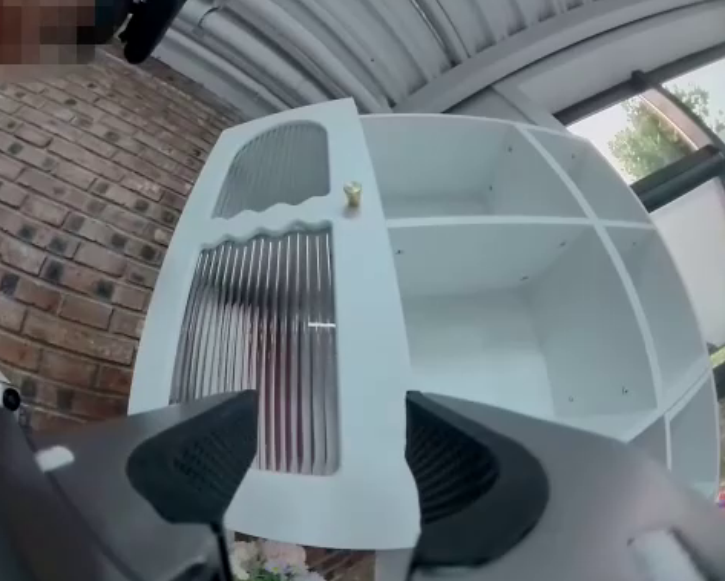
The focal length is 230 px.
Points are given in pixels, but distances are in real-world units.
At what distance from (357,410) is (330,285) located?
0.381ft

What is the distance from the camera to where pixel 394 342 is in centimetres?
18.4

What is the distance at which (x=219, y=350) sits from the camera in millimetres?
208

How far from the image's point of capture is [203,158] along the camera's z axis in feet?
1.963

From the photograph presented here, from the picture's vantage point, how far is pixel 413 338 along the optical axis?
491 mm

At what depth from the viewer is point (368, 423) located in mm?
162

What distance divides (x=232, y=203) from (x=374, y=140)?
0.361 metres

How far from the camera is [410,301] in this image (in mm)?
517

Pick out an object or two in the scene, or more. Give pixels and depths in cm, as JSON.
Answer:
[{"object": "small gold knob", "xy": [353, 196], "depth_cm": 24.3}]

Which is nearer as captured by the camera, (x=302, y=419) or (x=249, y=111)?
(x=302, y=419)

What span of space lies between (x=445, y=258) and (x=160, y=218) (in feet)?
2.205

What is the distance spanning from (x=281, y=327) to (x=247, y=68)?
1.137 metres

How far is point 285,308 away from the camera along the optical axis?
0.222 m

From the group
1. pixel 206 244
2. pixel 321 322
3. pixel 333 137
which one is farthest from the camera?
pixel 333 137

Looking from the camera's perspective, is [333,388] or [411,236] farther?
[411,236]

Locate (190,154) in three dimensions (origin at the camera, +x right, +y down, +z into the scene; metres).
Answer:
(-0.555, -0.451, 0.559)

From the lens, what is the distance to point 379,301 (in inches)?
7.88

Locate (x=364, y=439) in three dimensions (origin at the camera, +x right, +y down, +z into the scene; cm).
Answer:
(0.4, 11.0, 15.7)
